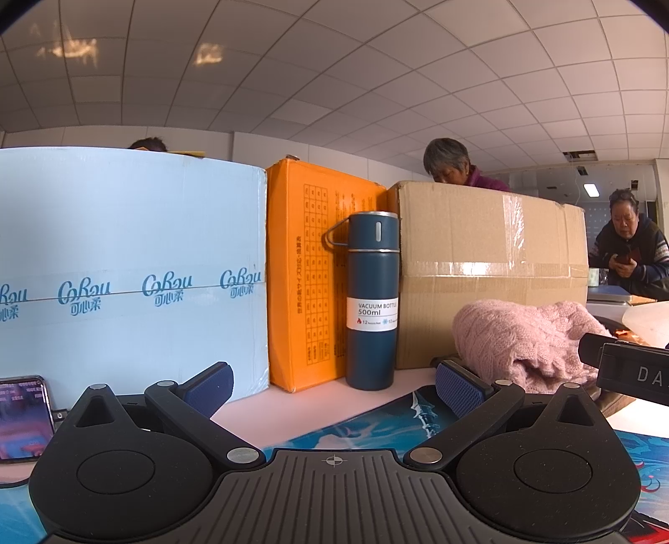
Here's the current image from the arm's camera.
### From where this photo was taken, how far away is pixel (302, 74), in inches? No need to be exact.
96 in.

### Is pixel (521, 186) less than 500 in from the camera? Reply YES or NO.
YES.

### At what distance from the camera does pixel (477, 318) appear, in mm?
308 mm.

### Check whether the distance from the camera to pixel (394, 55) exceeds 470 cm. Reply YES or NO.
NO.

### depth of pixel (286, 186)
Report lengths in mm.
356 mm.

